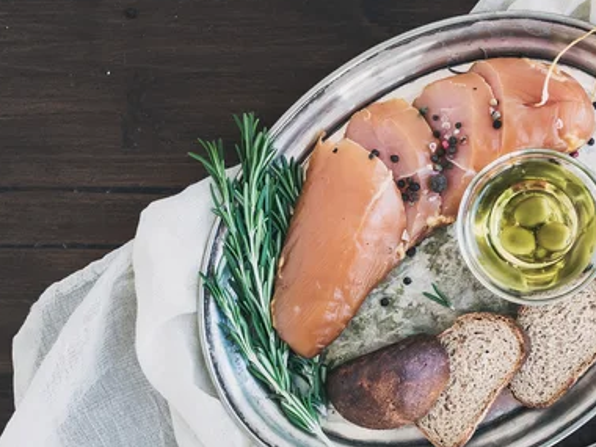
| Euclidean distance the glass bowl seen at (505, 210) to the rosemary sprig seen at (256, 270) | 5.2 in |
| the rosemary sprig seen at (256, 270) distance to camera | 25.7 in |
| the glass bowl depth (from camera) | 26.3 in |
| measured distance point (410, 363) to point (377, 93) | 5.7 in |
